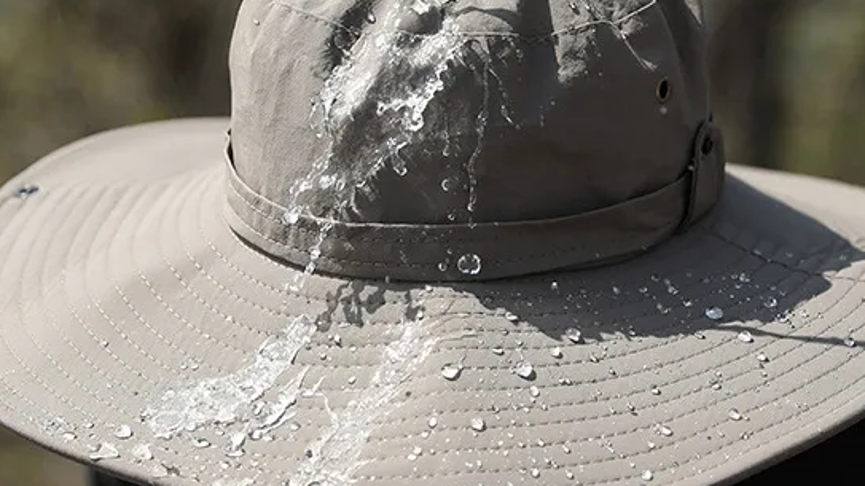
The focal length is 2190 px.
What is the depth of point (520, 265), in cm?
79.3
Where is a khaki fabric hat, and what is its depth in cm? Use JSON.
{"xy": [451, 249], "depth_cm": 78.7}
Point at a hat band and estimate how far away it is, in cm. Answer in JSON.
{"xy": [480, 235], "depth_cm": 78.6}
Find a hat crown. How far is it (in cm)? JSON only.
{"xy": [465, 61], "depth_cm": 77.0}
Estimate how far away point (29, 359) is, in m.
0.839
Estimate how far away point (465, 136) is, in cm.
77.2
